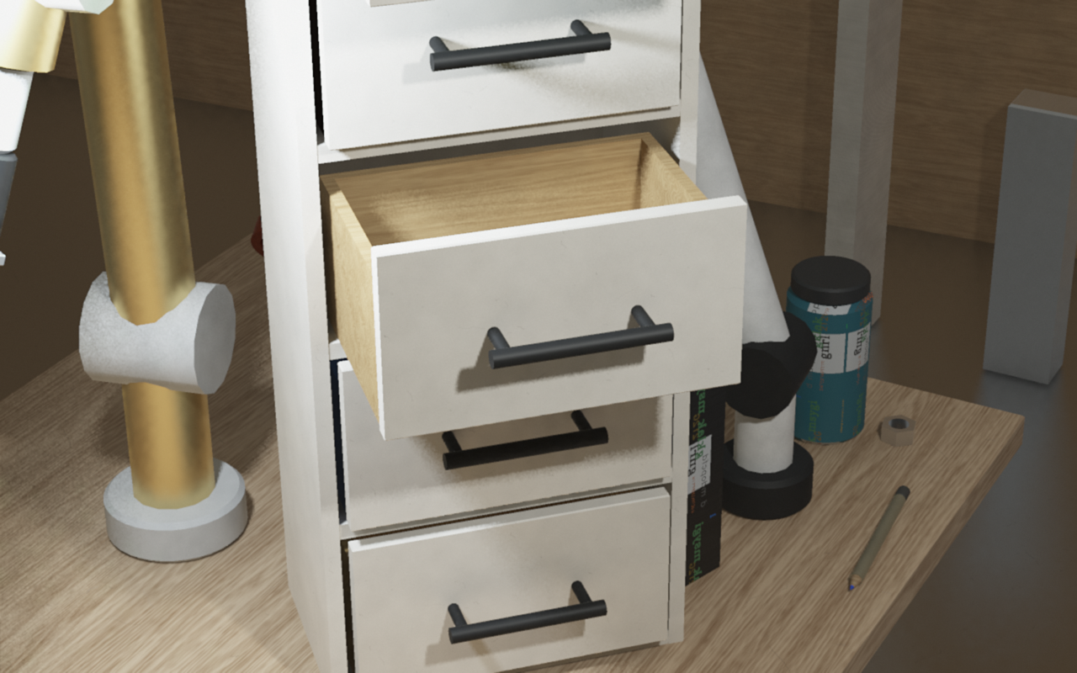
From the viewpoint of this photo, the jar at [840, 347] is 1.80 metres away.
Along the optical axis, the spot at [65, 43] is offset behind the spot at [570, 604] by 3.42 metres.
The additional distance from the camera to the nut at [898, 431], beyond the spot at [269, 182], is 0.36 metres.
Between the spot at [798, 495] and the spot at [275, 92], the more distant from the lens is the spot at [798, 495].
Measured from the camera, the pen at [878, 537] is 1.72 metres away.
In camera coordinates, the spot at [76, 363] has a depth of 1.98 metres.
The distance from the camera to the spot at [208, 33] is 4.81 metres.
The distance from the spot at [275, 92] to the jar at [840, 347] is 0.58 metres.
